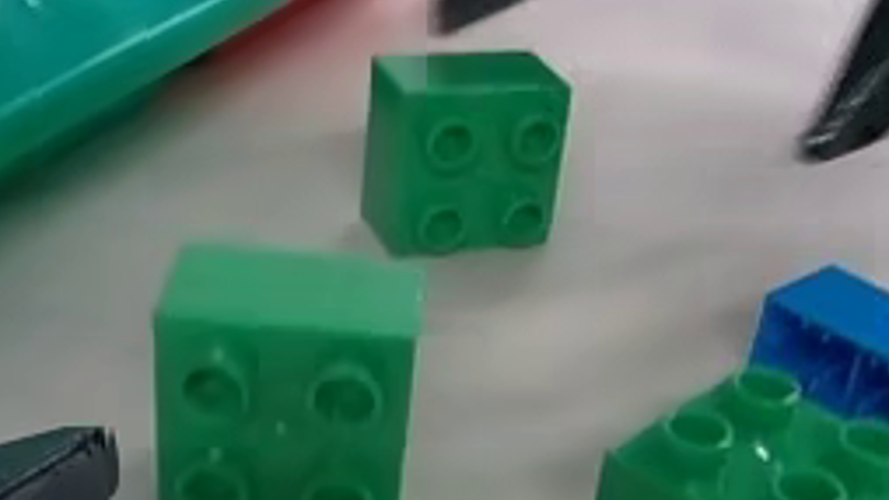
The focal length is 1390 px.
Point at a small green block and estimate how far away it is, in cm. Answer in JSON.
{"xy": [463, 127], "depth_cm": 24.2}
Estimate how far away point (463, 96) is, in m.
0.238
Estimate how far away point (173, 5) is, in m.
0.257
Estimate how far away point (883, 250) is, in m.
0.272
